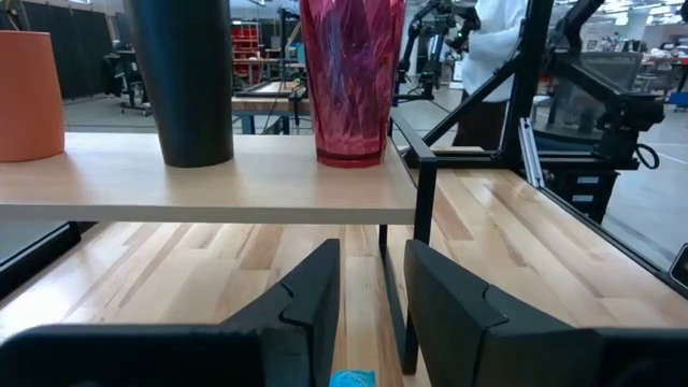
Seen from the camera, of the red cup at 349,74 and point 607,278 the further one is point 607,278.
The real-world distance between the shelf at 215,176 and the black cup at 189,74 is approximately 7.8cm.
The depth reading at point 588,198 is 77.8cm.
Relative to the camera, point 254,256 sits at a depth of 43.4cm.
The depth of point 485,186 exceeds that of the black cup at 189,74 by 40.0cm.
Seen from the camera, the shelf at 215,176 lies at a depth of 27.0cm.
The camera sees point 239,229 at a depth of 49.7cm.
